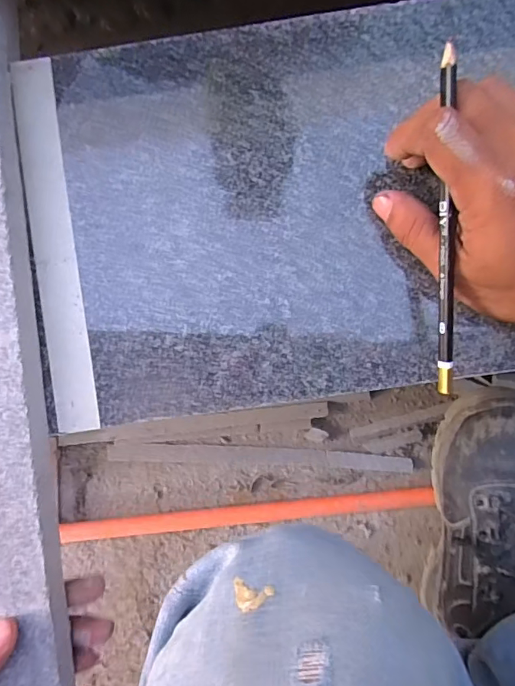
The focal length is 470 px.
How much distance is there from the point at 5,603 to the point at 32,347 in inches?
5.42

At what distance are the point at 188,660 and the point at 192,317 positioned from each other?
0.16m

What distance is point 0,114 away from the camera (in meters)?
0.25

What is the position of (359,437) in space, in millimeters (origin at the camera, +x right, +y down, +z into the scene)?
(115, 107, 532)

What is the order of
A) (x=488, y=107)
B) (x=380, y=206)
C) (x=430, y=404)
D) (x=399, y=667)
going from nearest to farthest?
(x=399, y=667) → (x=488, y=107) → (x=380, y=206) → (x=430, y=404)

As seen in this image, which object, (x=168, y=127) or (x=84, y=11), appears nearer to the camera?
(x=168, y=127)

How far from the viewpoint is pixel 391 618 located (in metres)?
0.17

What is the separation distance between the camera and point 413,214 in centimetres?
24.2

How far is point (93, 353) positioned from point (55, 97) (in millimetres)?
152

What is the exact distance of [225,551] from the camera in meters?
0.23

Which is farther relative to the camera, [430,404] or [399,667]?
[430,404]

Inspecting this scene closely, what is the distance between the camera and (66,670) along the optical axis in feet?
0.85

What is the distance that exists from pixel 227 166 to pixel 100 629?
0.28 meters

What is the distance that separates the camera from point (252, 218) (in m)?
0.27

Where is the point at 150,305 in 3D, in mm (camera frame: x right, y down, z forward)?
(-62, -22, 271)

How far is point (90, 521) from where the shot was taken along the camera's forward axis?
542 millimetres

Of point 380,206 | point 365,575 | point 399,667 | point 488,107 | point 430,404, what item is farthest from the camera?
point 430,404

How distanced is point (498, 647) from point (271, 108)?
41.7 centimetres

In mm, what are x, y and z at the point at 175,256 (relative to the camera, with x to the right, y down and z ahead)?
(-47, -50, 271)

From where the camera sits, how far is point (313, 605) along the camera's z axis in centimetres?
18.1

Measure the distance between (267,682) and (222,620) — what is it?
33 millimetres

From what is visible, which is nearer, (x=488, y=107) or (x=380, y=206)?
(x=488, y=107)

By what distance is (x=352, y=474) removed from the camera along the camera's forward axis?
21.15 inches
